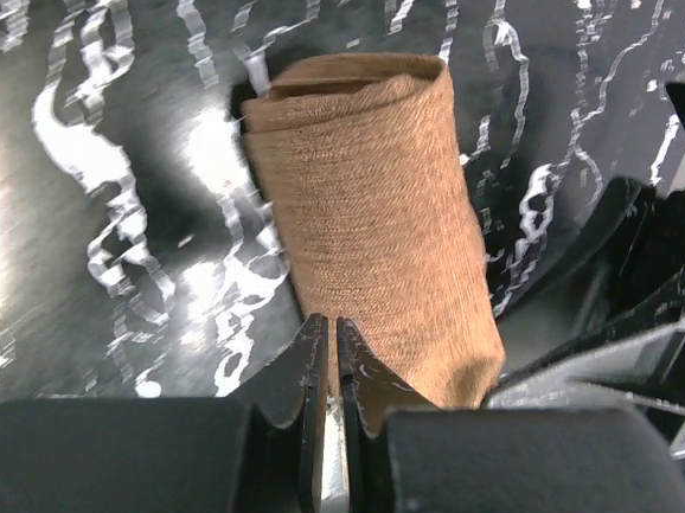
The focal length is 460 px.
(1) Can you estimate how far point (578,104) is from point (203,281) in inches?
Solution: My estimate is 8.3 inches.
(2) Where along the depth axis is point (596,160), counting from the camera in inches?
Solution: It's about 10.4 inches away.
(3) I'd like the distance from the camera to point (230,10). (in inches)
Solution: Roughly 6.2 inches from the viewpoint.
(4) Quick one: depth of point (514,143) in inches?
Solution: Roughly 9.2 inches.
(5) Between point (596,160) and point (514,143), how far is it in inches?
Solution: Estimated: 2.6 inches.
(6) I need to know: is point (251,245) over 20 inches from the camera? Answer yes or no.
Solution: No.
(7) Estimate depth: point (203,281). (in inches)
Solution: That's 7.3 inches.
